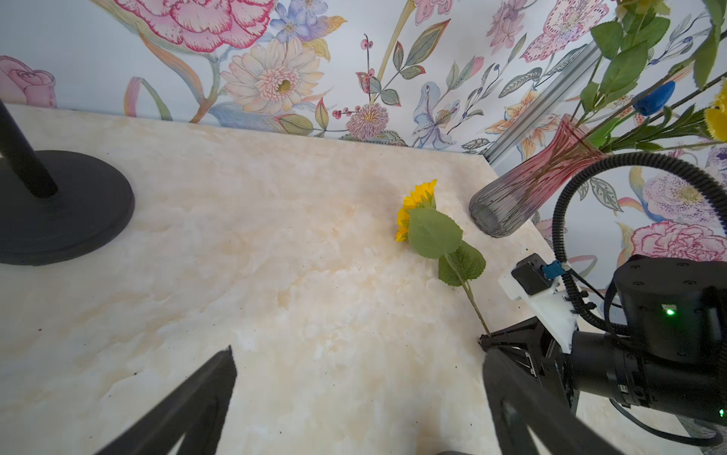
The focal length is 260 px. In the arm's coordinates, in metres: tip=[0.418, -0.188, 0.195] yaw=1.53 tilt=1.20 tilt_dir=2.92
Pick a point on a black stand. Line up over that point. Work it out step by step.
Black stand: at (66, 196)
Going straight down, the gripper lands at: (273, 413)
Gap right in the image ≈ -0.217 m
Gap up in the image ≈ 0.143 m
Image right, in the arm's axes = (cos(yaw), sin(yaw)) = (cos(1.53), sin(1.53)) = (0.041, 0.999)
Image up, in the arm's axes = (-sin(yaw), cos(yaw)) = (-0.999, 0.041)
Move = gap right · image right + gap up · image up = -0.217 · (0.041, 0.999) + 0.143 · (-0.999, 0.041) = (-0.152, -0.211) m
Target = tip + move = (0.418, -0.188) + (-0.152, -0.211) = (0.266, -0.399) m
Length of the move = √((-0.152)² + (-0.211)²) = 0.260 m
Lined up before moving (within 0.02 m)? 0.260 ≥ 0.02, so no
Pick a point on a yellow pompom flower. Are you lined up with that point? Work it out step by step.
Yellow pompom flower: at (420, 200)
Going straight down, the gripper lands at: (273, 413)
Gap right in the image ≈ 0.168 m
Gap up in the image ≈ 0.264 m
Image right, in the arm's axes = (cos(yaw), sin(yaw)) = (cos(1.53), sin(1.53)) = (0.041, 0.999)
Image up, in the arm's axes = (-sin(yaw), cos(yaw)) = (-0.999, 0.041)
Move = gap right · image right + gap up · image up = 0.168 · (0.041, 0.999) + 0.264 · (-0.999, 0.041) = (-0.257, 0.179) m
Target = tip + move = (0.418, -0.188) + (-0.257, 0.179) = (0.161, -0.009) m
Length of the move = √((-0.257)² + 0.179²) = 0.313 m
Lined up (within 0.02 m)? 0.313 ≥ 0.02, so no
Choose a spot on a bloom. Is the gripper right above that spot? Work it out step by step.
Bloom: at (271, 76)
Going straight down, the gripper lands at: (273, 413)
Gap right in the image ≈ -0.093 m
Gap up in the image ≈ 0.367 m
Image right, in the arm's axes = (cos(yaw), sin(yaw)) = (cos(1.53), sin(1.53)) = (0.041, 0.999)
Image up, in the arm's axes = (-sin(yaw), cos(yaw)) = (-0.999, 0.041)
Move = gap right · image right + gap up · image up = -0.093 · (0.041, 0.999) + 0.367 · (-0.999, 0.041) = (-0.370, -0.078) m
Target = tip + move = (0.418, -0.188) + (-0.370, -0.078) = (0.048, -0.266) m
Length of the move = √((-0.370)² + (-0.078)²) = 0.378 m
Lined up (within 0.02 m)? 0.378 ≥ 0.02, so no
